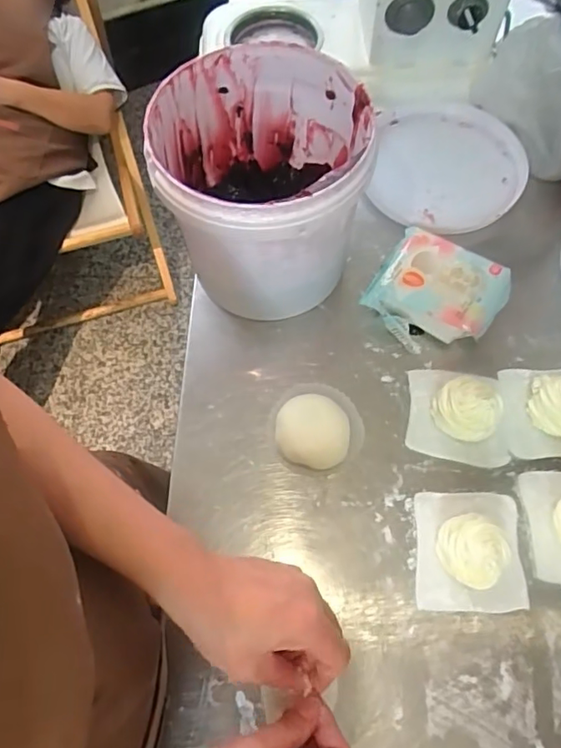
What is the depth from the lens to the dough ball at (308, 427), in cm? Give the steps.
Opposite edges: (312, 393), (312, 470)
True size parallel to the image plane ≈ 7.5 cm
Size in the image = 470 - 393 = 77 px
Focal length ≈ 540 px
Depth = focal length · true size / size in the image = 540 · 7.5 / 77 = 52.6 cm
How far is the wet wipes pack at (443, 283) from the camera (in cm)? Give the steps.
Opposite edges: (386, 260), (487, 329)
True size parallel to the image plane ≈ 13.4 cm
Size in the image = √((487 - 386)² + (329 - 260)²) = 122 px
Depth = focal length · true size / size in the image = 540 · 13.4 / 122 = 59.3 cm
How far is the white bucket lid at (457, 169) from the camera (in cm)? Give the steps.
Opposite edges: (373, 169), (529, 168)
True size parallel to the image plane ≈ 19.3 cm
Size in the image = √((529 - 373)² + (169 - 168)²) = 156 px
Depth = focal length · true size / size in the image = 540 · 19.3 / 156 = 66.8 cm
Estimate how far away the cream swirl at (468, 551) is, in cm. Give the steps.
Opposite edges: (474, 513), (474, 589)
True size parallel to the image plane ≈ 6.7 cm
Size in the image = 589 - 513 = 76 px
Depth = focal length · true size / size in the image = 540 · 6.7 / 76 = 47.6 cm
